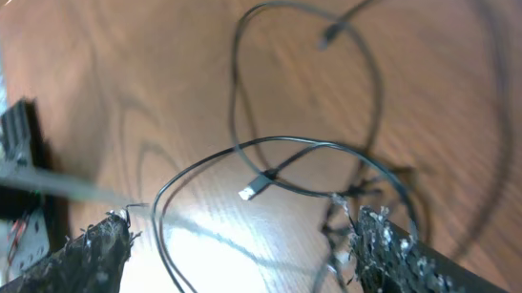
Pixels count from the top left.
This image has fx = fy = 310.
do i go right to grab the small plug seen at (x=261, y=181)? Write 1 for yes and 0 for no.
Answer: 1
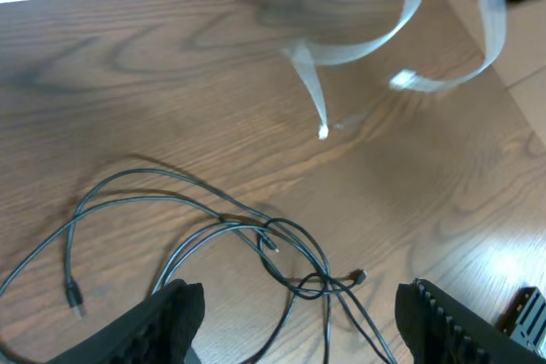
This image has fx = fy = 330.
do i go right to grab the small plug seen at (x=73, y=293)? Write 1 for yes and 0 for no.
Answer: 0
